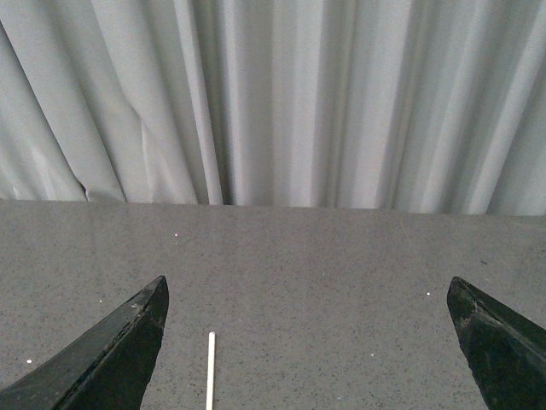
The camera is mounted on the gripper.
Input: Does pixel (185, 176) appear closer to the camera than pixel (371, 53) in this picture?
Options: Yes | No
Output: No
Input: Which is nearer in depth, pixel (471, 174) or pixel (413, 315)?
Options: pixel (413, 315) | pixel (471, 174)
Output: pixel (413, 315)
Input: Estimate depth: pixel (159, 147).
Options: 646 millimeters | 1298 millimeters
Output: 646 millimeters
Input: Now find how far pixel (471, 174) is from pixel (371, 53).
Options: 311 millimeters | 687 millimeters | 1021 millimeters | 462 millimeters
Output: 311 millimeters
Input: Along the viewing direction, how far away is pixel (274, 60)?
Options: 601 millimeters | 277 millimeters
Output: 601 millimeters
